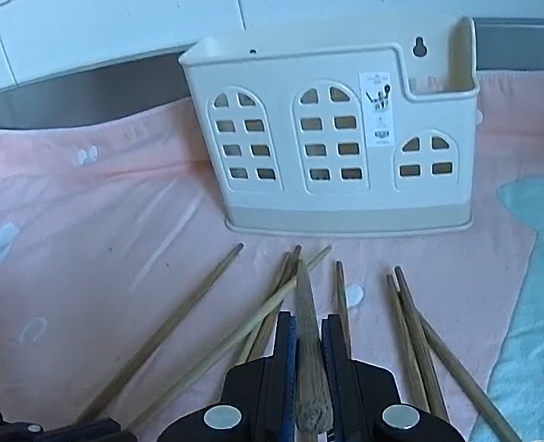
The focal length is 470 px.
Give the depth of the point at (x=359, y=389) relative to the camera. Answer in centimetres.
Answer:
around 9.2 centimetres
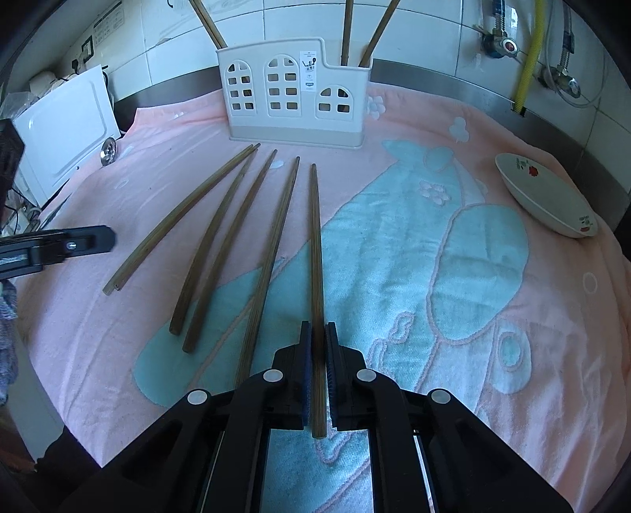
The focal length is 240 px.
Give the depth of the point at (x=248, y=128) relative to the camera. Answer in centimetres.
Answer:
around 28.2 centimetres
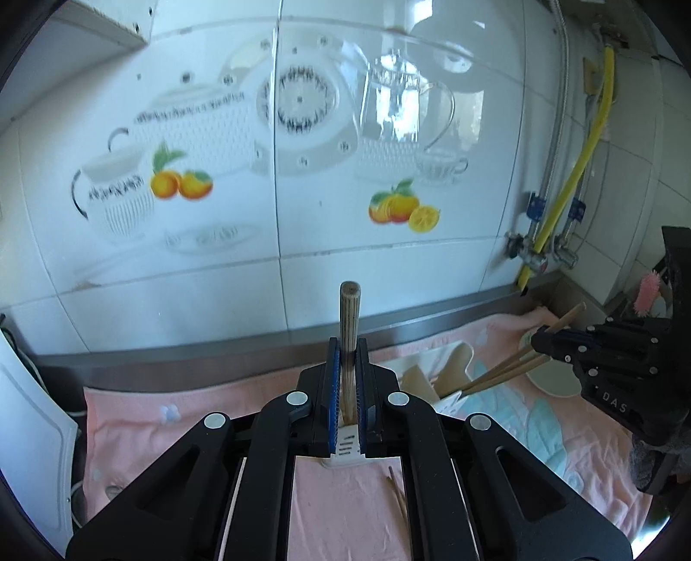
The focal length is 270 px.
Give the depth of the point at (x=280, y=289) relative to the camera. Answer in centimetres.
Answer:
around 30.4 centimetres
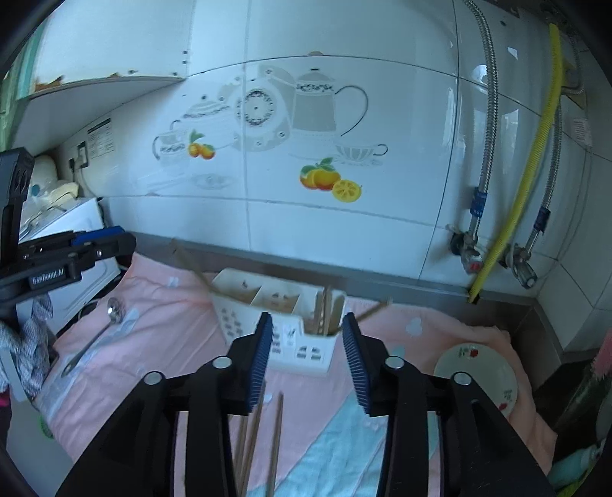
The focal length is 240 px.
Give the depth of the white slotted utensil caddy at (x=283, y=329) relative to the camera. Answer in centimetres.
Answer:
around 30.7 centimetres
